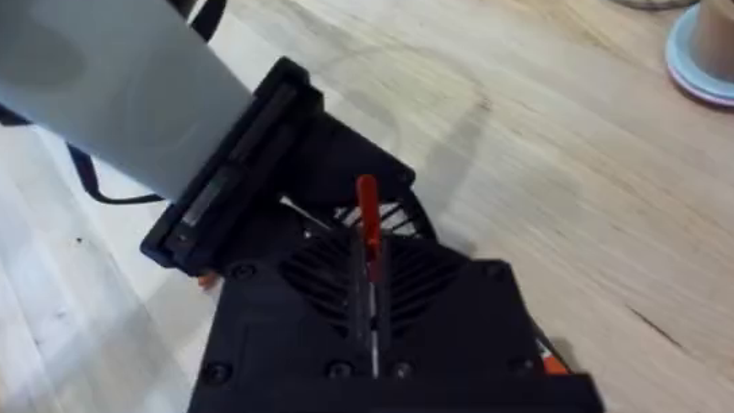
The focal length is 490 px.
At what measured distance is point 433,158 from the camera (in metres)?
0.350

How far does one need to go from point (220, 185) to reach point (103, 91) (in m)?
0.058

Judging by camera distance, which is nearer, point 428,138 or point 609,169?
point 609,169

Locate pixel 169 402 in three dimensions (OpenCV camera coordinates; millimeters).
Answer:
(-137, 136, 345)

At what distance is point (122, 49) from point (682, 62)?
0.312 m

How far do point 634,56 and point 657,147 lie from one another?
72 mm

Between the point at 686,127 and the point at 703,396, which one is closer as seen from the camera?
the point at 703,396

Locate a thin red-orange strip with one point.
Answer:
(367, 228)

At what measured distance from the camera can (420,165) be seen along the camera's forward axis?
352 millimetres

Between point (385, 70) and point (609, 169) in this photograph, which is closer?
point (609, 169)

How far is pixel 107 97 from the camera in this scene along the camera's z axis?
0.157 meters

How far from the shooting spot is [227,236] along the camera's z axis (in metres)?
0.203

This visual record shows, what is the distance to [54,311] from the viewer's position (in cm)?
41.1

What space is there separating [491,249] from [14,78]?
257mm

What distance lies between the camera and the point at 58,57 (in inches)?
5.51

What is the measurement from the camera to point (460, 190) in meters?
0.334

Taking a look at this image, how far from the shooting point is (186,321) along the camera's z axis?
36.5 centimetres

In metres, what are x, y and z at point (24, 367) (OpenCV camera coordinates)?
(-0.274, 0.129, 0.398)
